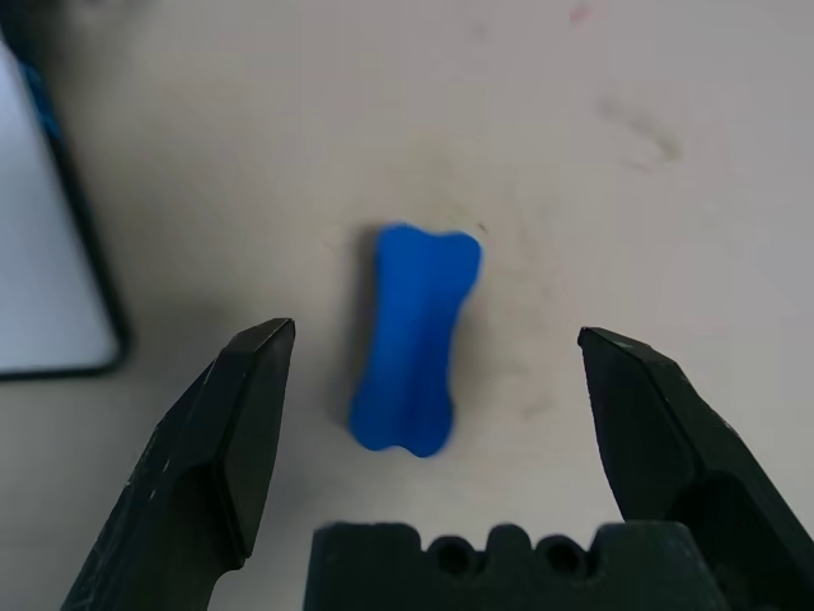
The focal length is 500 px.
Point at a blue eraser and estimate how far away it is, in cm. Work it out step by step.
Pixel: (415, 343)
Endpoints: (399, 446), (428, 231)
Apparent size = √((428 − 399)² + (446 − 231)²) = 217 px
Real size ≈ 6.8 cm
Depth = focal length × real size ÷ apparent size = 500 × 6.8 ÷ 217 = 15.7 cm
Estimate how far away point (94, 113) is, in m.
0.160
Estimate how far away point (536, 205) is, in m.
0.171
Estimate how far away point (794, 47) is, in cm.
18.5
